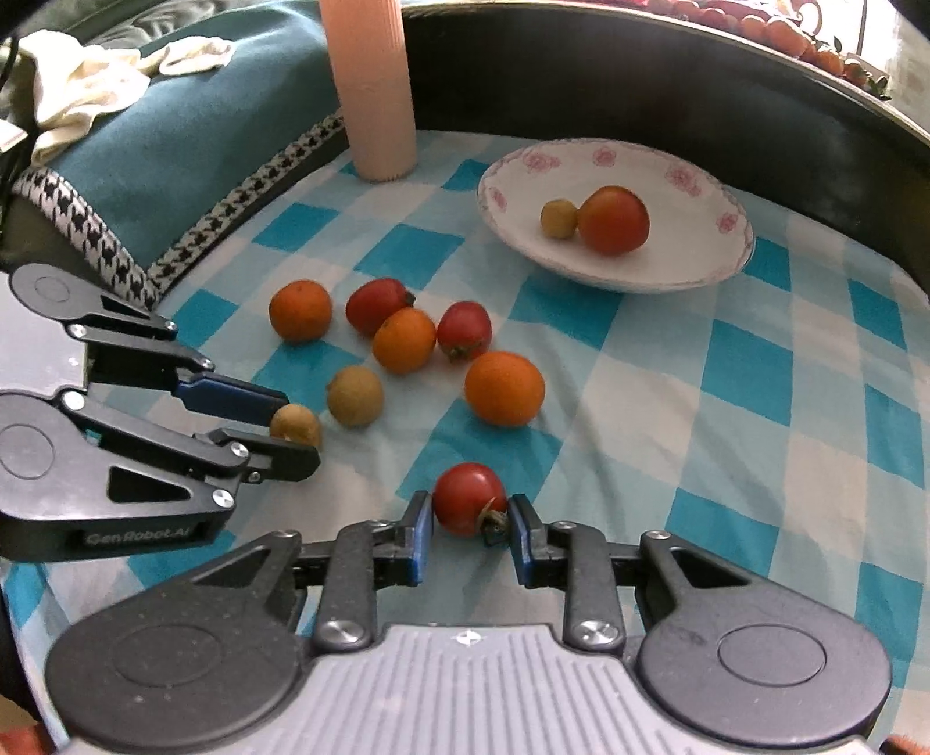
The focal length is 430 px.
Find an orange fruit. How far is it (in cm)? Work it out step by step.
Pixel: (505, 389)
Edge pixels: (465, 378), (543, 400)
Size in pixels = √((543 − 465)² + (400 − 378)²) = 81 px
Physical size ≈ 3.5 cm
Depth = focal length × physical size ÷ size in pixels = 430 × 3.5 ÷ 81 = 18.6 cm
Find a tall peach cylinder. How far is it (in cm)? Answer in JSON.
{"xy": [366, 45], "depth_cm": 22.4}
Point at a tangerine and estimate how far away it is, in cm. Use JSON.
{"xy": [301, 308], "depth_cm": 21.8}
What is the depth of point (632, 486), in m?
0.17
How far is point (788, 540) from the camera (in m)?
0.15
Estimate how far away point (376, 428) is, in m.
0.20
